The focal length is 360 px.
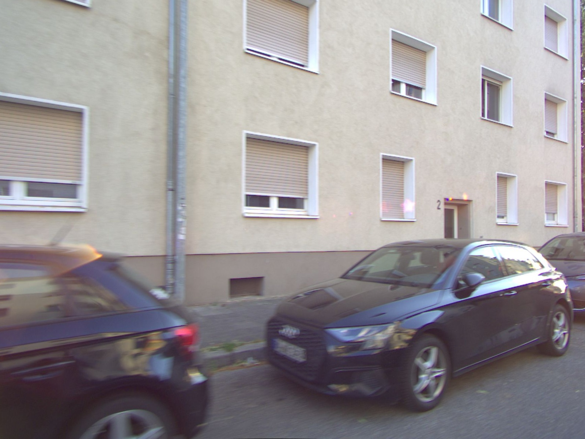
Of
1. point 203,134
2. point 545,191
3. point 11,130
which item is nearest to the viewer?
point 11,130

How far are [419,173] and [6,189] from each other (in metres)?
8.92

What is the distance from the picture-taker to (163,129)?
20.0 ft

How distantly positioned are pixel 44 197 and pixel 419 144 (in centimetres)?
863

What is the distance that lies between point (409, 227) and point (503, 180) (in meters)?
5.37

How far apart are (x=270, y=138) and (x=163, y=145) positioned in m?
2.29

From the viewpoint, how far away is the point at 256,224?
279 inches

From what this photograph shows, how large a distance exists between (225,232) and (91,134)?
2.69m

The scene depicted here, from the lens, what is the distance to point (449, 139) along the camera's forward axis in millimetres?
10487

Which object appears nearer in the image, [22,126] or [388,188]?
[22,126]

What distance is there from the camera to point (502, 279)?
410cm

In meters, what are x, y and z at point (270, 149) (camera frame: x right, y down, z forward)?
(-0.47, -1.43, 7.66)

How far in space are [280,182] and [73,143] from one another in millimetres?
3914

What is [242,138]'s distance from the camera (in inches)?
278

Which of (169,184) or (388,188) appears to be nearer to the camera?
(169,184)

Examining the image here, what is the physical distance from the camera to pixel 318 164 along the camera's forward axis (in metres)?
7.94

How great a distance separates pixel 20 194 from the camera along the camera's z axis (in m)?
5.29

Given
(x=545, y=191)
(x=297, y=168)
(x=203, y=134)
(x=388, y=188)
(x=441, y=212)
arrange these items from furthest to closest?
(x=545, y=191) → (x=441, y=212) → (x=388, y=188) → (x=297, y=168) → (x=203, y=134)

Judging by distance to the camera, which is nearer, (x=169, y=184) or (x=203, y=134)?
(x=169, y=184)

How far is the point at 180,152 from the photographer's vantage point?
6.09 metres

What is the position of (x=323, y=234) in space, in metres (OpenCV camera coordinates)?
(0.68, 0.31, 8.00)

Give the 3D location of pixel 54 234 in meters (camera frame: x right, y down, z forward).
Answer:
(-3.56, 0.22, 5.25)

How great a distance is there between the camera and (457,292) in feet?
11.8
